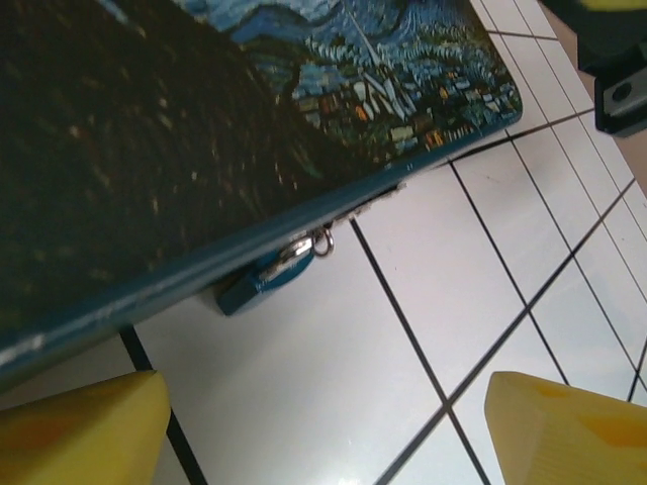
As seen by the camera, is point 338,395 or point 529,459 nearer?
point 529,459

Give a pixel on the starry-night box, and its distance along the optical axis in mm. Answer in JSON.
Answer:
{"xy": [202, 121], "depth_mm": 56}

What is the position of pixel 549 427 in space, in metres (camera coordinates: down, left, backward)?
(0.032, -0.040, -0.069)

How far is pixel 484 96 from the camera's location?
11.6 cm

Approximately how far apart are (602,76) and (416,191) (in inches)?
3.62

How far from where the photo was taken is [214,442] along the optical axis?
11.2cm

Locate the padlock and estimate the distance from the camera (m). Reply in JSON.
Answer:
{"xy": [265, 283], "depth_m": 0.109}

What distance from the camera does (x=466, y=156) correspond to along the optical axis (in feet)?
0.838

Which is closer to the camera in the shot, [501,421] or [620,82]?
[501,421]

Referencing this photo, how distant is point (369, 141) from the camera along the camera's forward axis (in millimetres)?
76

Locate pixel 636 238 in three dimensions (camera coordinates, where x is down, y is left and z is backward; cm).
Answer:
(-0.6, -32.7, -41.1)

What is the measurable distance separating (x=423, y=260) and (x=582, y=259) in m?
0.193

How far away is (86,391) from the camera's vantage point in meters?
0.079

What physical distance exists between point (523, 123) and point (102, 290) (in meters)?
0.365

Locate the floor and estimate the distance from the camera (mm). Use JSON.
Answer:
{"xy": [455, 293], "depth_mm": 200}

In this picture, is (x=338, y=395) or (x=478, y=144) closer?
(x=338, y=395)

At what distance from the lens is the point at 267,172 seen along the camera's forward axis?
0.194 ft

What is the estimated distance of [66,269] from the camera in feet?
0.132

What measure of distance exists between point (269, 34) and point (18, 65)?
4.0cm

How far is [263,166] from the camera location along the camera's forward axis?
5.9cm
